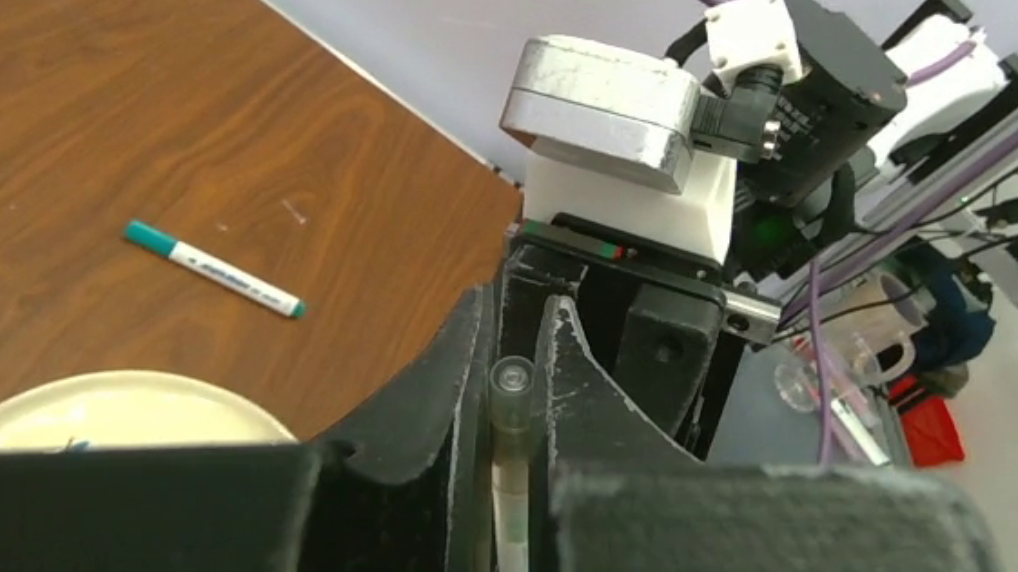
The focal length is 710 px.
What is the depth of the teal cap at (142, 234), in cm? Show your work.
Actual size ≈ 3.0 cm
Edges: (127, 227), (171, 249)
Apparent size = √((171 - 127)² + (249 - 227)²) = 49 px
Distance from the camera = focal length × actual size / apparent size = 710 × 3.0 / 49 = 43.5 cm
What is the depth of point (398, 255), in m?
0.597
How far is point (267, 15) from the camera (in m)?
0.702
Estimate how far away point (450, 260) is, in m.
0.635
